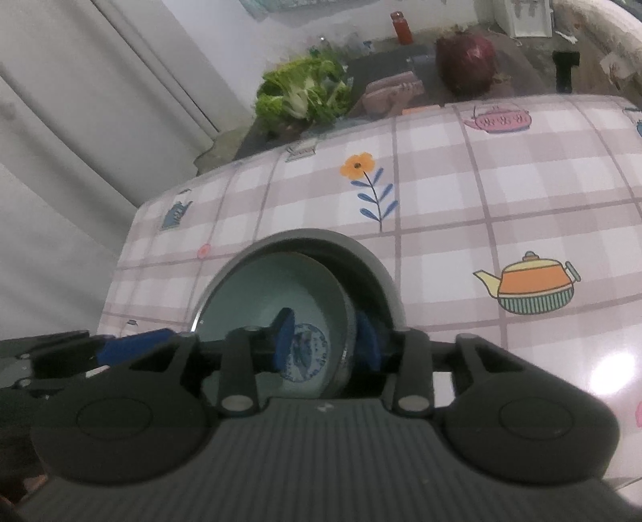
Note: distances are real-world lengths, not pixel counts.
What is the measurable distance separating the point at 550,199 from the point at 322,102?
347mm

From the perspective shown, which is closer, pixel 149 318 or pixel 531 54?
pixel 149 318

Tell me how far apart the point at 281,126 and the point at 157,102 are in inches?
49.49

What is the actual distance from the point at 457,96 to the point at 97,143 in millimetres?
1381

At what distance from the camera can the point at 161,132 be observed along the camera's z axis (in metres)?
1.33

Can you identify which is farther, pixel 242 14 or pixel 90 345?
pixel 242 14

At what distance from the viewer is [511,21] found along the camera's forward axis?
3.222 feet

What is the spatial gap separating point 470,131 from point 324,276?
21.5 centimetres

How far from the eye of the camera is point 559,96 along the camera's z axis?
0.788ft

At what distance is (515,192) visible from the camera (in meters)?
0.21

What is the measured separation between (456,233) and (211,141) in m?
1.69

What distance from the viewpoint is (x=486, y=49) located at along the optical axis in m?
0.30

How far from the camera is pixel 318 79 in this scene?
0.43m

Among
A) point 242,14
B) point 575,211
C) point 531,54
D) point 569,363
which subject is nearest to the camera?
point 569,363

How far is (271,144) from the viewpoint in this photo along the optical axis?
493 millimetres

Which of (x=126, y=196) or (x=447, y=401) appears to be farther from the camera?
(x=126, y=196)

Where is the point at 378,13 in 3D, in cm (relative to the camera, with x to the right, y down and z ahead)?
(30.5, -133.6, 134.5)

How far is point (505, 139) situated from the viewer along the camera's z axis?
0.23 m

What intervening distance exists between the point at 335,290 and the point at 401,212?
0.12 metres

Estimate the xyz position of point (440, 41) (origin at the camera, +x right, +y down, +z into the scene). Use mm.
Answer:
(160, -282, 325)

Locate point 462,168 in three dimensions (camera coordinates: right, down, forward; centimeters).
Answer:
(12.1, -6.7, 24.1)

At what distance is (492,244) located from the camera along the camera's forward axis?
196 mm

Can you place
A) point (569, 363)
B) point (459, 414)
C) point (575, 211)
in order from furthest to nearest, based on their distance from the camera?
point (575, 211), point (569, 363), point (459, 414)
